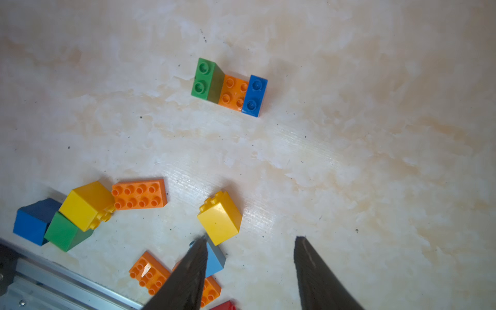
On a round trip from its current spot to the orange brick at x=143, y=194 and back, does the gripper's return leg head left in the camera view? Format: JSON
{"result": "no"}
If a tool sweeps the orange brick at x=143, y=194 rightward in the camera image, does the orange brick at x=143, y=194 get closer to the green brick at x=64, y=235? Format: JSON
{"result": "no"}
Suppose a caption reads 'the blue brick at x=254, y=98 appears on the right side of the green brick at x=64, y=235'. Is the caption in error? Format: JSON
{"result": "no"}
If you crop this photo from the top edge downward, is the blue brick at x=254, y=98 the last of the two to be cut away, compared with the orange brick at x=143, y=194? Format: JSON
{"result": "no"}
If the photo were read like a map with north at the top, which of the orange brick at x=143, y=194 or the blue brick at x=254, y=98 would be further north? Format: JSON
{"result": "the blue brick"}
